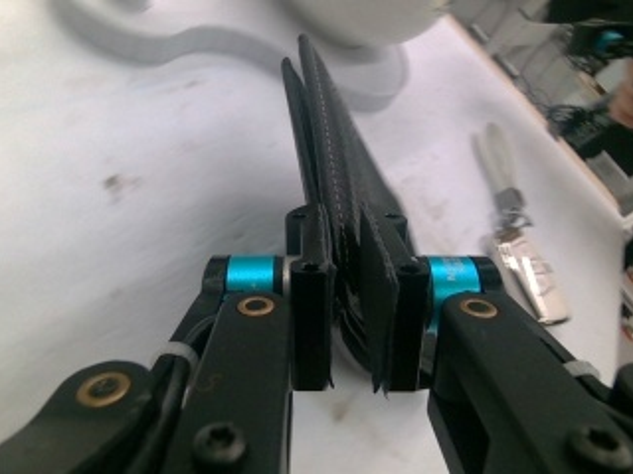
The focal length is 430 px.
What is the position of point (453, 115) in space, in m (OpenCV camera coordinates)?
(0.118, -0.105, 0.373)

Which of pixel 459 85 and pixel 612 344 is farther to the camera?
pixel 459 85

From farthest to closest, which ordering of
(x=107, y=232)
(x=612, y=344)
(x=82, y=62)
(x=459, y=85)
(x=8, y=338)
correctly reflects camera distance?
1. (x=459, y=85)
2. (x=612, y=344)
3. (x=82, y=62)
4. (x=107, y=232)
5. (x=8, y=338)

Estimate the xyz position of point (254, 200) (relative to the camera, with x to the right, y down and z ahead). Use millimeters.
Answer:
(-28, -16, 192)

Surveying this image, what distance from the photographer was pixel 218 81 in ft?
0.723

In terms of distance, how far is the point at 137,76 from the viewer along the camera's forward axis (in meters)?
0.191

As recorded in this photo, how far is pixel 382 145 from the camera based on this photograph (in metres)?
0.279

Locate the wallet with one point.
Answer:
[331, 168]

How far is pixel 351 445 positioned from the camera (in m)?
0.156

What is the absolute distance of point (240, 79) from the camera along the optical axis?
23.1 cm

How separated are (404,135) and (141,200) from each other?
0.200 metres

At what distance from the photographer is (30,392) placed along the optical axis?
11.2 centimetres

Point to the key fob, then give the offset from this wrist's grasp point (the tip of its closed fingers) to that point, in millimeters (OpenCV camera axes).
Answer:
[527, 275], offset (122, 16, 151)

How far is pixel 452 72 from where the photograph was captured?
1.407 feet

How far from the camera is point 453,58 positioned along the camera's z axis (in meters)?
0.454

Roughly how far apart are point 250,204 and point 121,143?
57 mm

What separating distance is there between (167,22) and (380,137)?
0.144 meters

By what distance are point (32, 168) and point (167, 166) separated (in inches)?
1.89

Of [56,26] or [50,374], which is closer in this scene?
[50,374]
